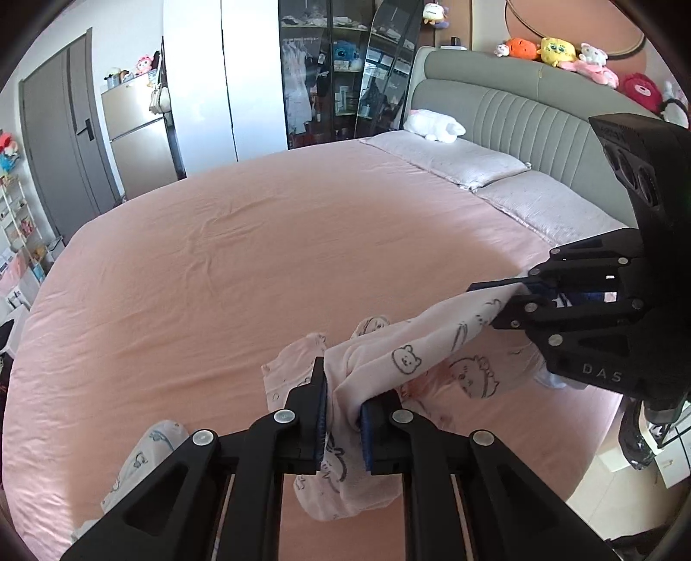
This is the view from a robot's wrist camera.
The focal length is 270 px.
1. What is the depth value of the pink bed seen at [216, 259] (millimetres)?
514 mm
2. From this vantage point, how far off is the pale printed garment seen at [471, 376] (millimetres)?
157 mm
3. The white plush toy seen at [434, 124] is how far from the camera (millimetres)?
1014 mm
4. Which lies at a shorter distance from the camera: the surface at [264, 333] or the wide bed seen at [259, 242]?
the surface at [264, 333]
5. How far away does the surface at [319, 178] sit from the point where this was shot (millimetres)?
811 mm
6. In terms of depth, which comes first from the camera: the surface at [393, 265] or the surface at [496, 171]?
the surface at [393, 265]
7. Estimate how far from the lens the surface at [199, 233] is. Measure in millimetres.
597 mm
